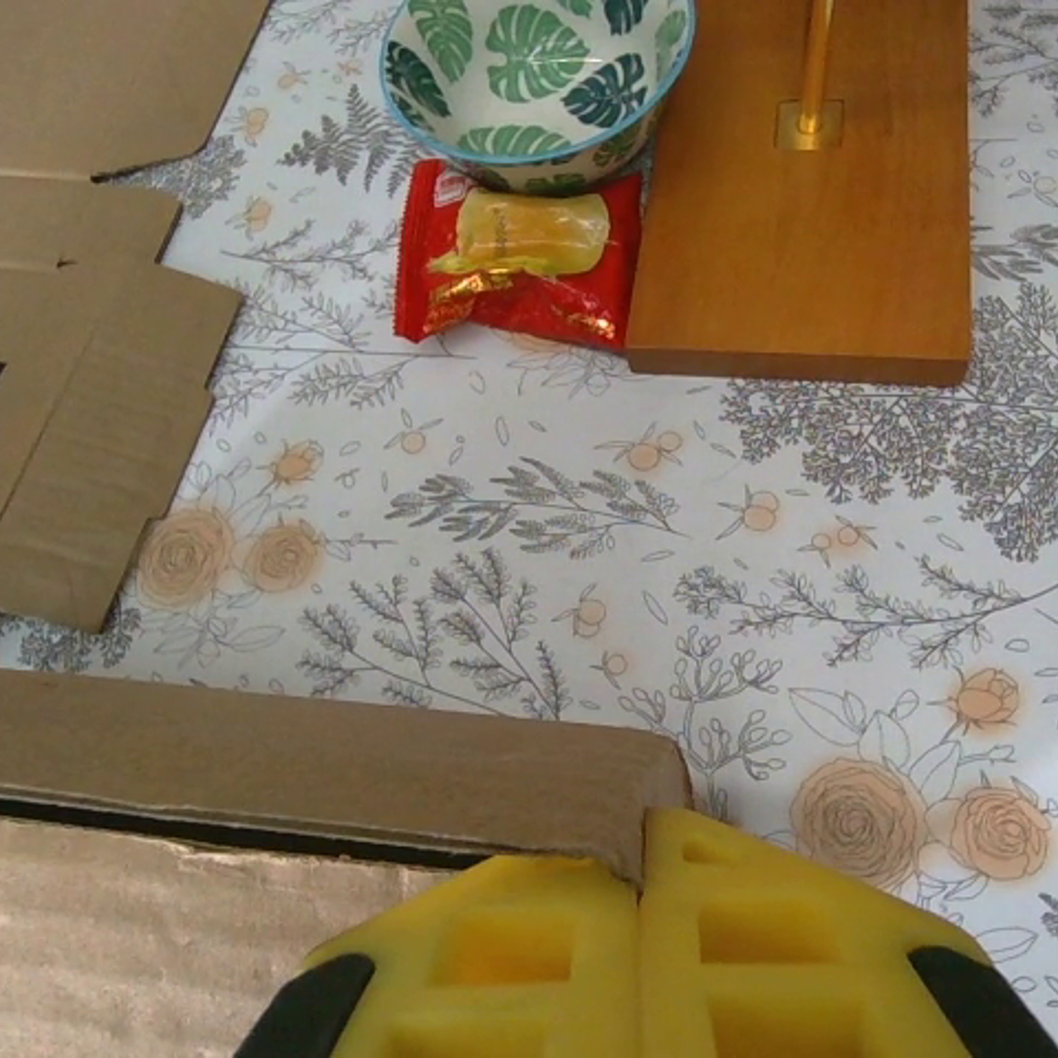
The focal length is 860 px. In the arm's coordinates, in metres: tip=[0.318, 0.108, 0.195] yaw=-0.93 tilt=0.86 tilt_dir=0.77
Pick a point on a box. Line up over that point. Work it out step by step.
Box: at (144, 799)
Where the gripper would land: (725, 886)
Offset right in the picture ≈ -0.047 m
Offset up in the picture ≈ 0.006 m
Picture right, in the arm's axes = (cos(yaw), sin(yaw)) = (cos(-0.93), sin(-0.93)) = (0.598, -0.802)
Picture up, in the arm's axes = (-sin(yaw), cos(yaw)) = (0.802, 0.598)
Move = offset right × picture right + offset up × picture up = -0.047 × (0.598, -0.802) + 0.006 × (0.802, 0.598) = (-0.023, 0.041) m
New position = tip + move = (0.318, 0.108) + (-0.023, 0.041) = (0.295, 0.149) m
Distance to move = √((-0.023)² + 0.041²) = 0.047 m
Lined up to begin with (within 0.02 m)? 0.047 ≥ 0.02, so no
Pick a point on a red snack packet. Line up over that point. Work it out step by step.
Red snack packet: at (512, 263)
Where the gripper would land: (725, 886)
Offset right in the picture ≈ -0.064 m
Offset up in the picture ≈ 0.217 m
Picture right, in the arm's axes = (cos(yaw), sin(yaw)) = (cos(-0.93), sin(-0.93)) = (0.598, -0.802)
Picture up, in the arm's axes = (-sin(yaw), cos(yaw)) = (0.802, 0.598)
Move = offset right × picture right + offset up × picture up = -0.064 × (0.598, -0.802) + 0.217 × (0.802, 0.598) = (0.136, 0.181) m
New position = tip + move = (0.318, 0.108) + (0.136, 0.181) = (0.454, 0.289) m
Distance to move = √(0.136² + 0.181²) = 0.226 m
Lined up to begin with (within 0.02 m)? 0.226 ≥ 0.02, so no
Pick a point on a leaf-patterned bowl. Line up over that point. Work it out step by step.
Leaf-patterned bowl: at (536, 93)
Where the gripper would land: (725, 886)
Offset right in the picture ≈ -0.059 m
Offset up in the picture ≈ 0.320 m
Picture right, in the arm's axes = (cos(yaw), sin(yaw)) = (cos(-0.93), sin(-0.93)) = (0.598, -0.802)
Picture up, in the arm's axes = (-sin(yaw), cos(yaw)) = (0.802, 0.598)
Move = offset right × picture right + offset up × picture up = -0.059 × (0.598, -0.802) + 0.320 × (0.802, 0.598) = (0.221, 0.239) m
New position = tip + move = (0.318, 0.108) + (0.221, 0.239) = (0.539, 0.347) m
Distance to move = √(0.221² + 0.239²) = 0.326 m
Lined up to begin with (within 0.02 m)? 0.326 ≥ 0.02, so no
